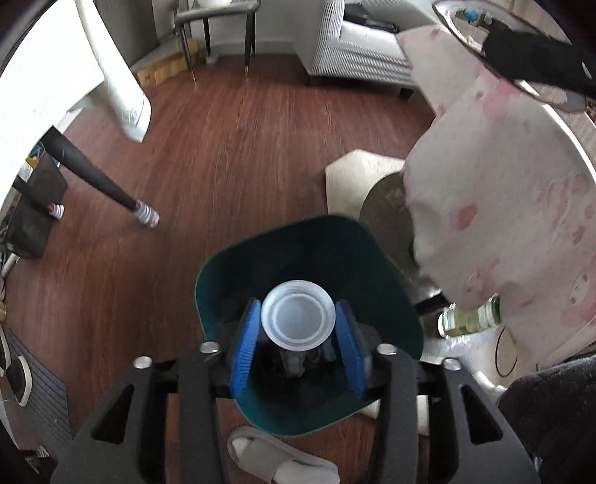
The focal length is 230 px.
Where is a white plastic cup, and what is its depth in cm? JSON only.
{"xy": [298, 315], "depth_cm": 13.4}
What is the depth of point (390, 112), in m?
0.894
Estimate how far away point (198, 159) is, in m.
0.667
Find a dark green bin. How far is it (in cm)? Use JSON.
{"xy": [261, 406], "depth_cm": 23.6}
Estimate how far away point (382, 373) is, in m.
0.066
